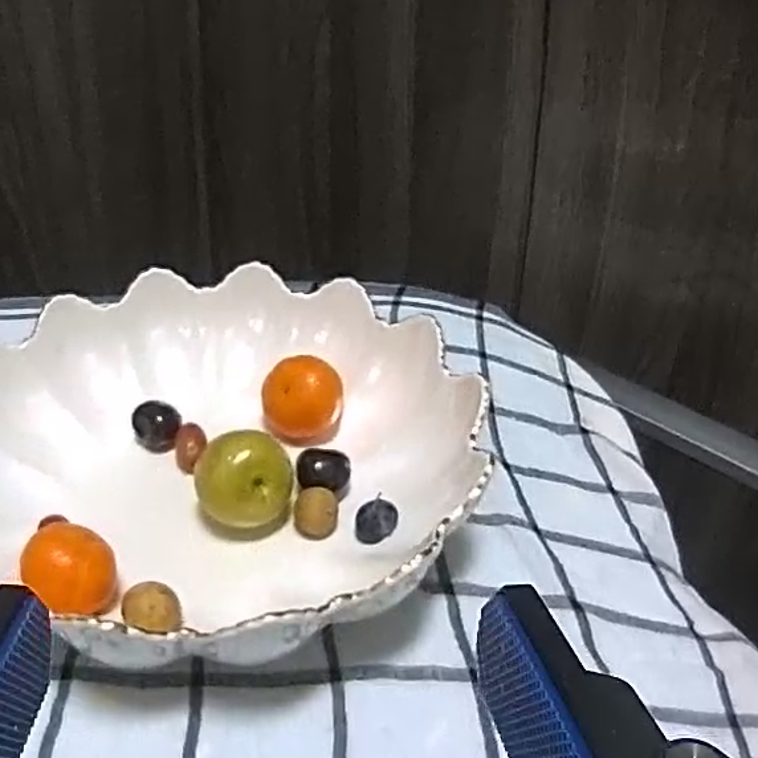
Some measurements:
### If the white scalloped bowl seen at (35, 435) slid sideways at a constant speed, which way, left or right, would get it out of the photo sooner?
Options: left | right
left

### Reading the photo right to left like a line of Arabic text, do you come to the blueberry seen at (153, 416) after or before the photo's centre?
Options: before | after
after

